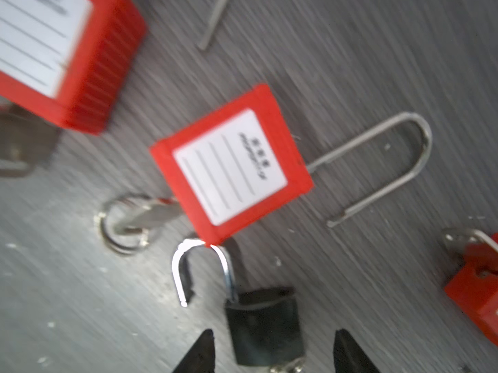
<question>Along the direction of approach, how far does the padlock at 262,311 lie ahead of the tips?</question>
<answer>0.007 metres</answer>
